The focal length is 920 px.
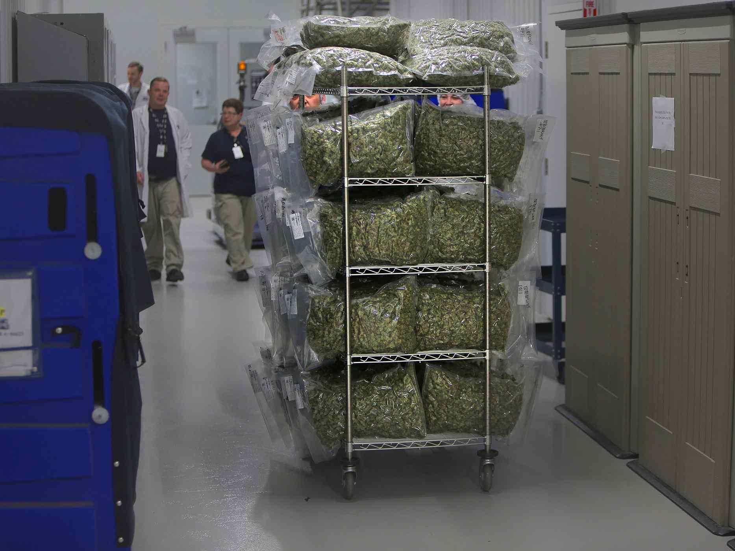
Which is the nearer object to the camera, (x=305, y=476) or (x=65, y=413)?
(x=65, y=413)

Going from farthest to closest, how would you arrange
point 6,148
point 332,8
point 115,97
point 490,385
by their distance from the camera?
point 332,8
point 490,385
point 115,97
point 6,148

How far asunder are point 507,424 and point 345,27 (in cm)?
181

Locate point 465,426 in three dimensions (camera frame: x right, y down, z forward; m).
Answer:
(0.41, 0.63, 3.86)

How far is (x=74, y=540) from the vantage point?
2.72 metres

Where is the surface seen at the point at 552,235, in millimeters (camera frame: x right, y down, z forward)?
(1099, -235, 5478)

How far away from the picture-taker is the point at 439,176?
3.78 m

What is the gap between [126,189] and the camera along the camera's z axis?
2738 mm

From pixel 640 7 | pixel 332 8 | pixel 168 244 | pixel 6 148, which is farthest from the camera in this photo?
pixel 332 8

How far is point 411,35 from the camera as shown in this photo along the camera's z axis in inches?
158

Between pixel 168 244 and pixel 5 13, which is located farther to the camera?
pixel 168 244

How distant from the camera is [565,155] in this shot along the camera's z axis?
672 cm

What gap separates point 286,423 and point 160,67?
11.8 metres

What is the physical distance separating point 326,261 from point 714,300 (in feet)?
4.87

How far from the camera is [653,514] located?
360cm

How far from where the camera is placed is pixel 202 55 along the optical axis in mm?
15052

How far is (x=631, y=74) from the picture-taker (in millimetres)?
4006

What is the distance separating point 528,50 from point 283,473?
2139mm

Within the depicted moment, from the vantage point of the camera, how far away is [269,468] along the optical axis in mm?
4165

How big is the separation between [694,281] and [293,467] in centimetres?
190

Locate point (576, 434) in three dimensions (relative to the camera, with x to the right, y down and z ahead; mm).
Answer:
(1030, 786, 4561)

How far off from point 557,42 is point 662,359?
132 inches

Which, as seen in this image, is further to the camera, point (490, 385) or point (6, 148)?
point (490, 385)
